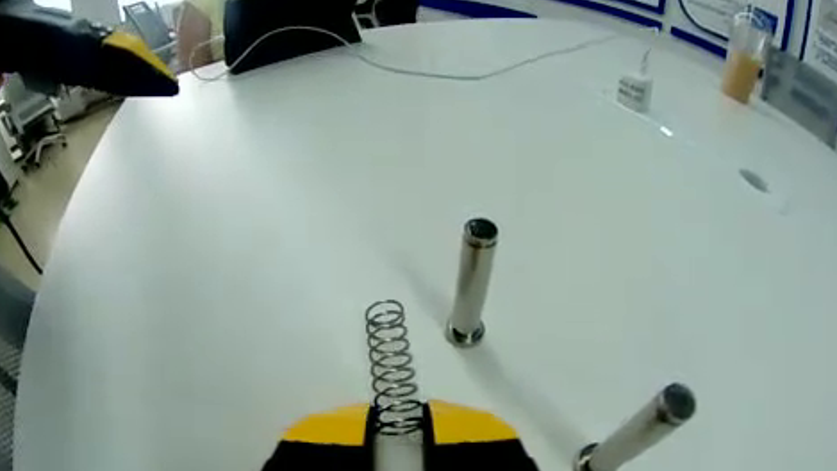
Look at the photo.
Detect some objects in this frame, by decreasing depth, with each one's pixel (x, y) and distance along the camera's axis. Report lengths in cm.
- small white bottle: [634, 90], 33.5 cm
- silver metal pin: [464, 325], 14.5 cm

